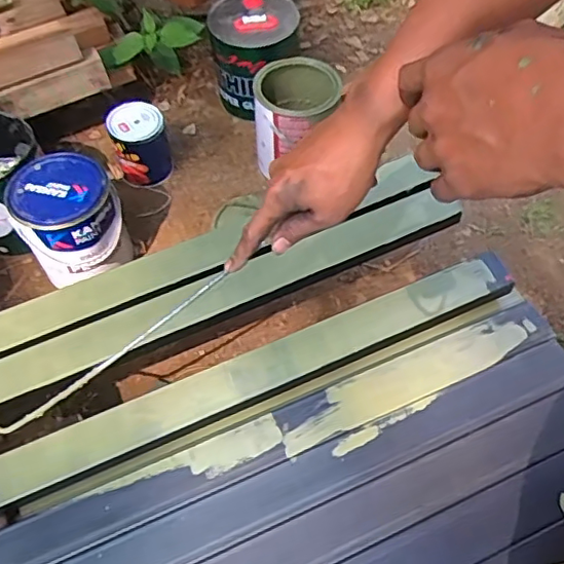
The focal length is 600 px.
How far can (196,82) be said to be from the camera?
139.9 centimetres

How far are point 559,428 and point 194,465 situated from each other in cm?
41.0

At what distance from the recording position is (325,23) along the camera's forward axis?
1512 millimetres

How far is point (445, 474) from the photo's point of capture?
0.642 m

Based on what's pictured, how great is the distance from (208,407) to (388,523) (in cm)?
23.9

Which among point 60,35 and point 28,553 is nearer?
point 28,553

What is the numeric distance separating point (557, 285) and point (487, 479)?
0.572 meters

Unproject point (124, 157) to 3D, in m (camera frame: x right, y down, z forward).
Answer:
(-0.308, -0.243, 1.185)

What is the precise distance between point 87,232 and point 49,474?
17.37 inches

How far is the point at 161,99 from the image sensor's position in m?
1.377

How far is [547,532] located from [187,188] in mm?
909

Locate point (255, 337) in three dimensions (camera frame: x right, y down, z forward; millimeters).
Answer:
(-47, 98, 1060)

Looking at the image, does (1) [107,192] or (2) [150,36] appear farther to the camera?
(2) [150,36]

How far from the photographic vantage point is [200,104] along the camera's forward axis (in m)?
1.382

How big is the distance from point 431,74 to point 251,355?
0.449m

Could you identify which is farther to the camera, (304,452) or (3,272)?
(3,272)

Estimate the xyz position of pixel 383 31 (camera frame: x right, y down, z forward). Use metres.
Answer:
(0.256, -0.631, 1.516)

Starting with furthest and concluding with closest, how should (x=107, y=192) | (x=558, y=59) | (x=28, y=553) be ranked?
(x=107, y=192)
(x=28, y=553)
(x=558, y=59)

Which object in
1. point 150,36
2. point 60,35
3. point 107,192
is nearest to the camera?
point 107,192

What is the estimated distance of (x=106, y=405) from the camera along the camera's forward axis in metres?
0.988

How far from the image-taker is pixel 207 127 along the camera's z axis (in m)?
1.355

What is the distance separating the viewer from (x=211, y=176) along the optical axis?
126.5 cm

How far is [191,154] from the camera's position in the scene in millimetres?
1309
